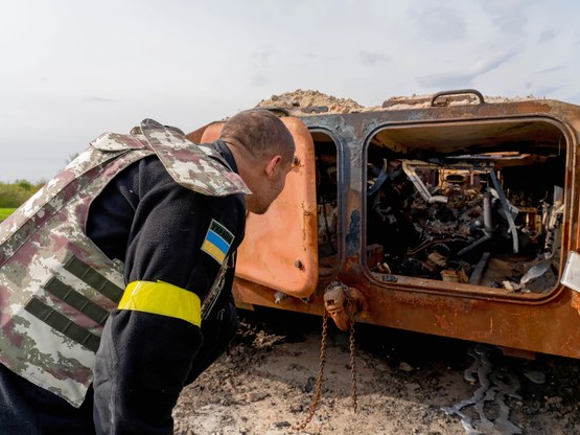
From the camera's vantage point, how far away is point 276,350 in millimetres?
4210

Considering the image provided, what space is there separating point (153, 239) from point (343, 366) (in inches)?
122

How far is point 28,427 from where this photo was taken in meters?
1.28

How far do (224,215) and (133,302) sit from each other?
283 millimetres

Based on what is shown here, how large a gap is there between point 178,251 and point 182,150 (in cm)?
29

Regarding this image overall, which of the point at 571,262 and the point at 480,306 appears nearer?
the point at 571,262

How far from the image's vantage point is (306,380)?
3.68 metres

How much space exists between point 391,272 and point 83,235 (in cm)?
324

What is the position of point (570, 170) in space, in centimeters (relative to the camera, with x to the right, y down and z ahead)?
(147, -24, 275)

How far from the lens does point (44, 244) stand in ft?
4.25

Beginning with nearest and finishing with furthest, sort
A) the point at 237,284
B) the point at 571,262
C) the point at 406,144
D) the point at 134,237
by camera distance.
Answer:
the point at 134,237, the point at 571,262, the point at 237,284, the point at 406,144

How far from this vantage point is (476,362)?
394 centimetres

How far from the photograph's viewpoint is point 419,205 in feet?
22.5

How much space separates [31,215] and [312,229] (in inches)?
76.0

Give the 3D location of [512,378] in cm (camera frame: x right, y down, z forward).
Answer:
(154, 111, 361)

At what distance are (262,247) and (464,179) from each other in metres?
5.85

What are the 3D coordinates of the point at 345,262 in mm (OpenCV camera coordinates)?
(358, 294, 3353)

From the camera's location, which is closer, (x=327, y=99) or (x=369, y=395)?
(x=369, y=395)

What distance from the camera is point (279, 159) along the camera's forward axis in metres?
1.56

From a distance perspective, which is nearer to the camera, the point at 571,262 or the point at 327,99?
the point at 571,262

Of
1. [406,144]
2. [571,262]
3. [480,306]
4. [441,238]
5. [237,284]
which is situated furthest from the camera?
[441,238]

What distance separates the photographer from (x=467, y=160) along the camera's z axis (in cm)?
541

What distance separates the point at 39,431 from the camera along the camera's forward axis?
51.4 inches
